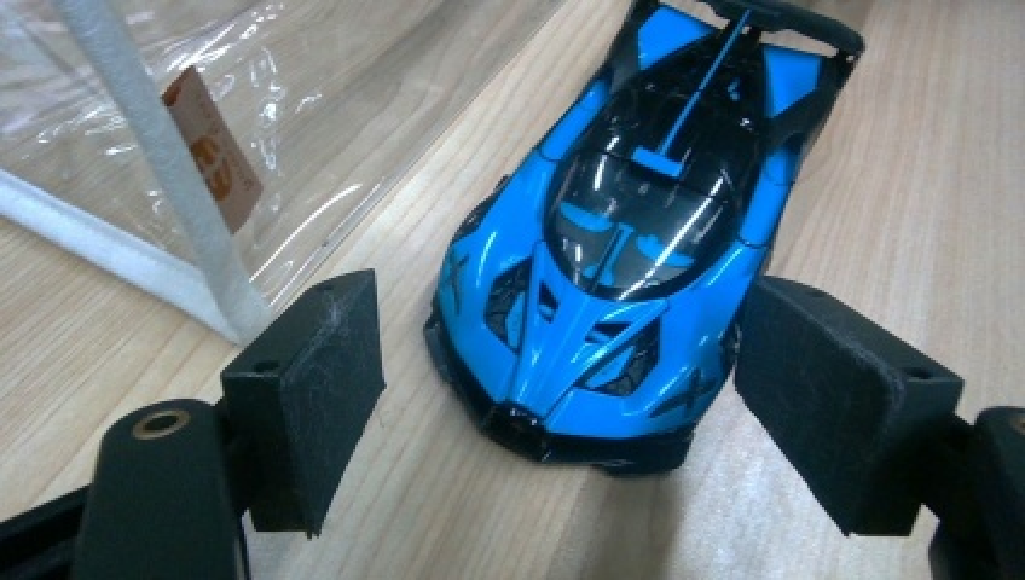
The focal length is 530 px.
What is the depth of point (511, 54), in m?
0.195
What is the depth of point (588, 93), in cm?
14.4
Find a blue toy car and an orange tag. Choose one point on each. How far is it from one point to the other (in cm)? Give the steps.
Blue toy car: at (607, 259), depth ≈ 11.6 cm
Orange tag: at (233, 184), depth ≈ 11.3 cm
Gap in the image plane ≈ 8.3 cm
Depth gap = 11.6 − 11.3 = 0.3 cm
Distance = √(gap in the image plane² + depth gap²) = √(8.3² + 0.3²) = 8.3 cm
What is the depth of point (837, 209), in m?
0.158
